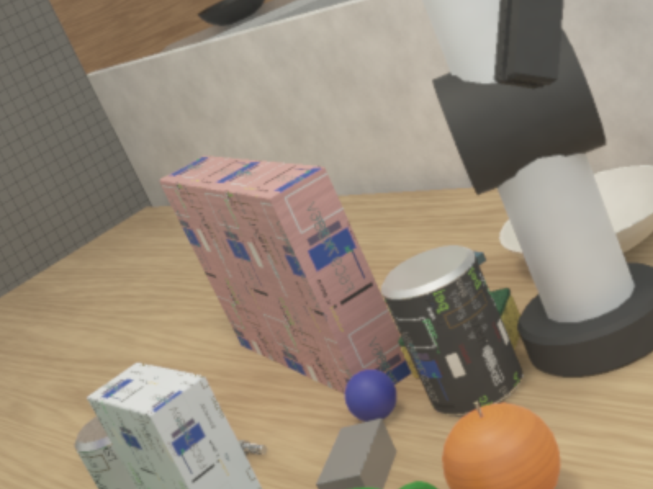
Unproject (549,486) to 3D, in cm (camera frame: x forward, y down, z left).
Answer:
(69.0, 14.5, -13.4)

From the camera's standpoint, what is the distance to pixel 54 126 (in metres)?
1.86

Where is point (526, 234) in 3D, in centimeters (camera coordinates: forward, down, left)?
(82.6, -0.7, -14.3)

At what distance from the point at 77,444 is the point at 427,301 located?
26.0cm

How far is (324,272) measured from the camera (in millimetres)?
908

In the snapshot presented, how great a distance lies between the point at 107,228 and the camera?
6.272 feet

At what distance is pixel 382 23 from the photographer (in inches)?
52.02

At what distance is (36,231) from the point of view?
183.7cm

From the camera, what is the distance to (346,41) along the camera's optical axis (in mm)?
1383

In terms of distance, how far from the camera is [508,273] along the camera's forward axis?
1.06 meters

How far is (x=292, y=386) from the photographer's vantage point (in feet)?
3.38

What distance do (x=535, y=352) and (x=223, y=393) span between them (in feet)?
1.14

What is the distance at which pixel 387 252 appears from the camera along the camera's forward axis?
125.0 centimetres

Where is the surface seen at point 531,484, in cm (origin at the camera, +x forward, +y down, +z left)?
(68.1, 14.2, -12.1)
